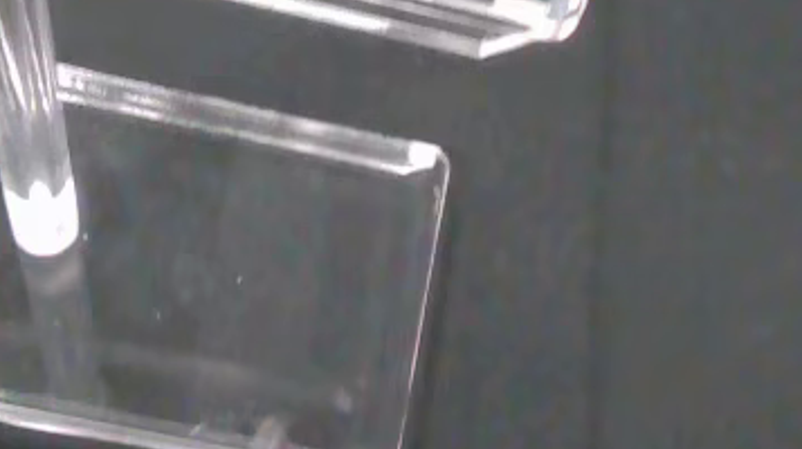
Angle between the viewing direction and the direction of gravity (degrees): 27
